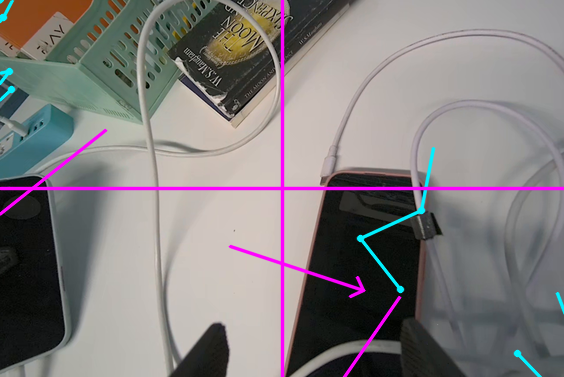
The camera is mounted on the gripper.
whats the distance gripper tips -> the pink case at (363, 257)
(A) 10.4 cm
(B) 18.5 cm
A
